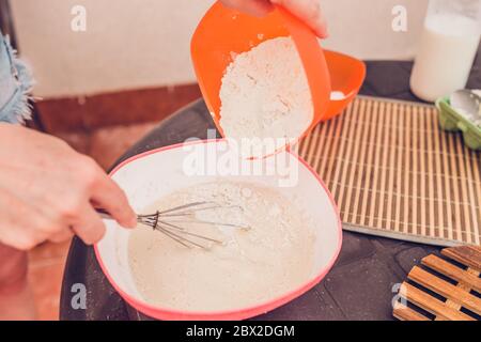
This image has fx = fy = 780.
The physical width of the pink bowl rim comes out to 23.8 centimeters.
